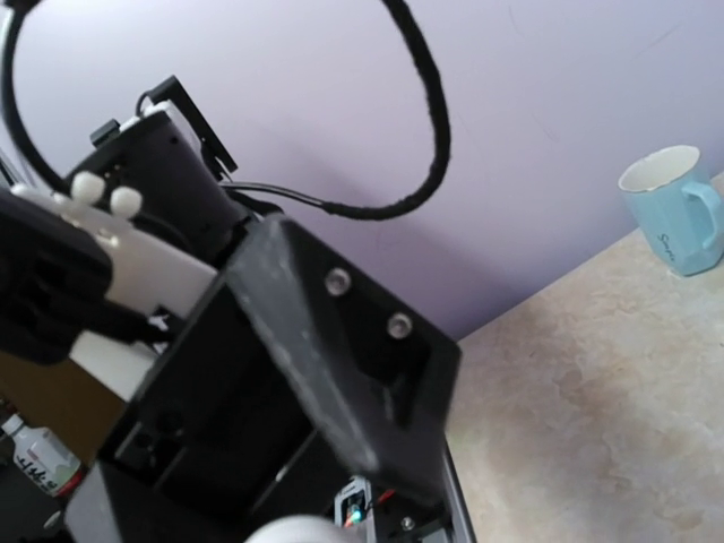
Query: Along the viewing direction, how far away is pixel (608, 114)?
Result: That's 67.4 cm.
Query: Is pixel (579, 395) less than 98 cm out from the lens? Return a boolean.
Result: true
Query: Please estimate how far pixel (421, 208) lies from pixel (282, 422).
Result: I'd say 56.6 cm.
